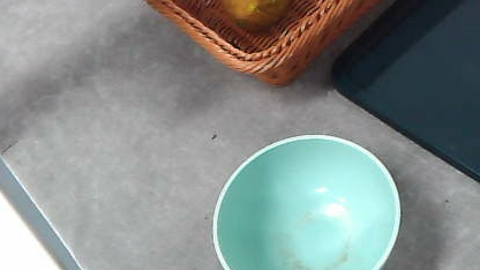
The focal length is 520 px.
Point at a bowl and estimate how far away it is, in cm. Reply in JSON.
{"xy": [307, 216], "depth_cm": 38.6}
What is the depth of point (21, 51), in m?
0.565
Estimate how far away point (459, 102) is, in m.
0.396
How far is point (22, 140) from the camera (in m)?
0.501
